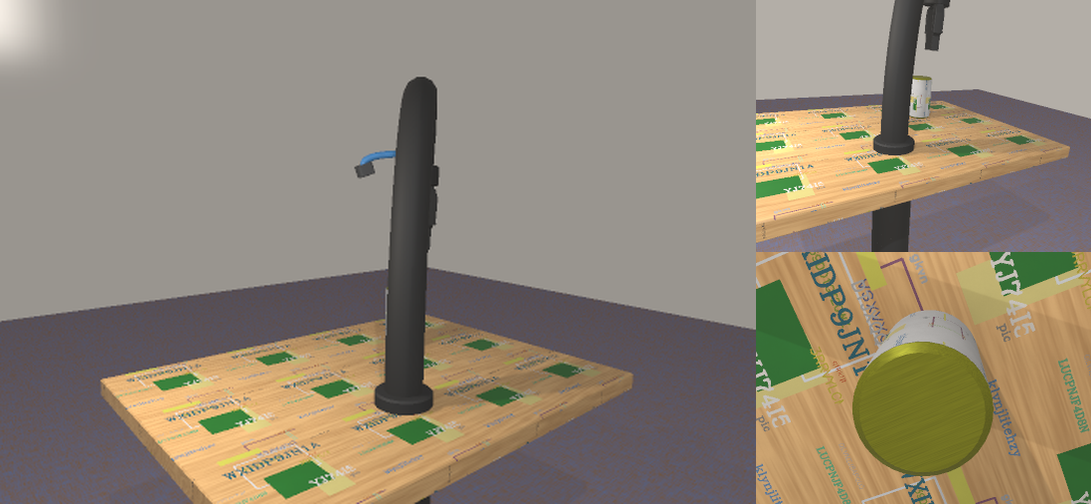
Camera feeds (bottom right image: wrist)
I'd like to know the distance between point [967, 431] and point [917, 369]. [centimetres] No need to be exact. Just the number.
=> 4
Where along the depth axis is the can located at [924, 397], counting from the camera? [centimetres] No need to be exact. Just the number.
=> 22
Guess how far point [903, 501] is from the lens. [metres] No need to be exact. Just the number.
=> 0.37
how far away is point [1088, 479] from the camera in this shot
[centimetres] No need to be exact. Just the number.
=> 36
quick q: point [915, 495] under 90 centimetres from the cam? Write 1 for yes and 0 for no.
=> 1
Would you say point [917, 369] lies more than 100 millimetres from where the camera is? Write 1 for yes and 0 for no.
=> 1
